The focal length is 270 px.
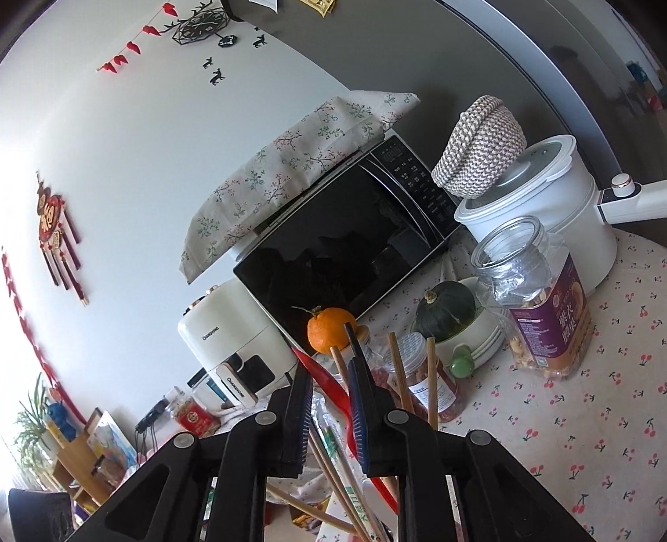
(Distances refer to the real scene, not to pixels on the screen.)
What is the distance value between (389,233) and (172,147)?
87.6 cm

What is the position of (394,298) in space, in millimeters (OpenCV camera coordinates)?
(131, 57, 565)

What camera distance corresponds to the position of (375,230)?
0.526 meters

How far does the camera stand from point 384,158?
0.514 m

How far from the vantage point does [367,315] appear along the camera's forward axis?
0.559 meters

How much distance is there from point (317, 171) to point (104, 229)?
956mm

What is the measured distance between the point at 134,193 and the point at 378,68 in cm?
95.3

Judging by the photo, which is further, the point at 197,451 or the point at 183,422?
the point at 183,422

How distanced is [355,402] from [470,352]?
28.0 cm

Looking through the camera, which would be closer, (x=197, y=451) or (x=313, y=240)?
(x=197, y=451)

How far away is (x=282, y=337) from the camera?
0.641 meters

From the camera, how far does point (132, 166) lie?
81.0cm

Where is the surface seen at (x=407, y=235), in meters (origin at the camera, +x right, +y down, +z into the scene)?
(0.147, -0.073, 0.529)

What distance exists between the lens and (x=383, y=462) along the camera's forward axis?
0.060m

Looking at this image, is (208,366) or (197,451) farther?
(208,366)

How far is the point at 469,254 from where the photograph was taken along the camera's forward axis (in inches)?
22.51

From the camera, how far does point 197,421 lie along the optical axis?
0.587m
